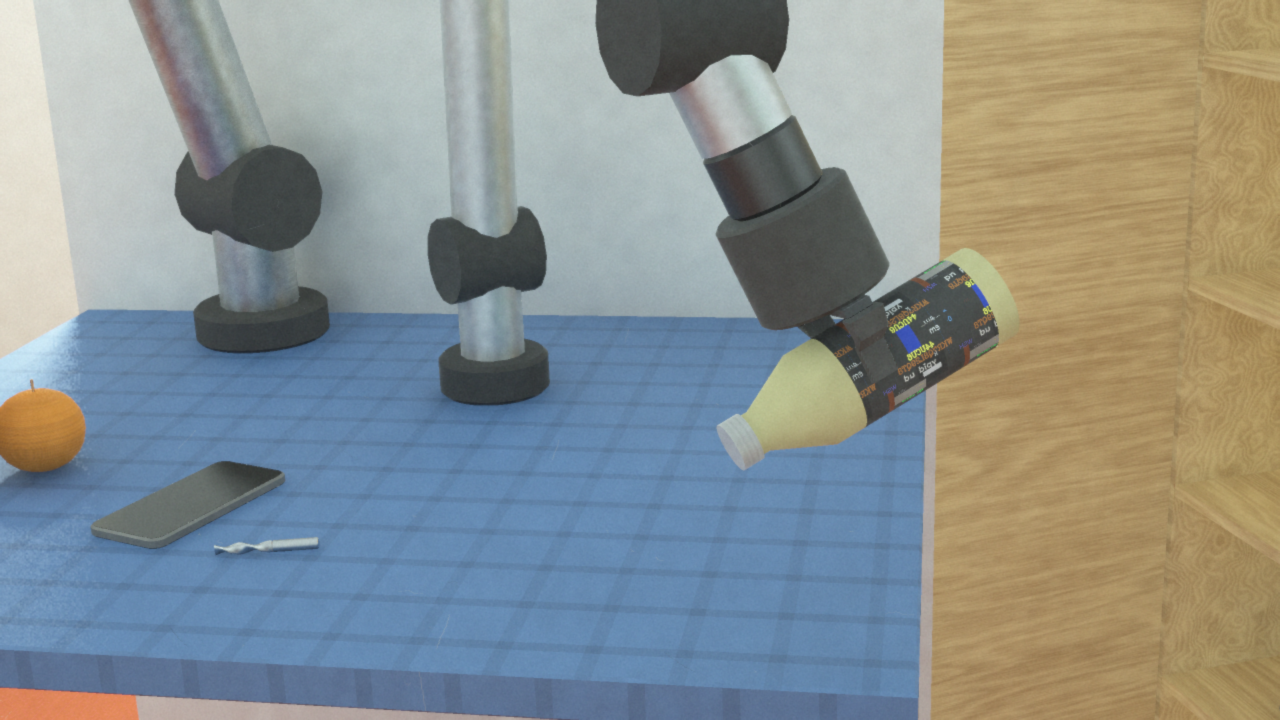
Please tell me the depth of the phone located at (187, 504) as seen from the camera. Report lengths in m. 1.20m
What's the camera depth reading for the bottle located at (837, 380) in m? 0.92m
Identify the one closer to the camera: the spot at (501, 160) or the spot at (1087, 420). The spot at (501, 160)
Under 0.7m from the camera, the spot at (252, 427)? No
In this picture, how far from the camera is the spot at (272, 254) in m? 1.59m
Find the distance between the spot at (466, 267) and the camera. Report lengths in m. 1.37m
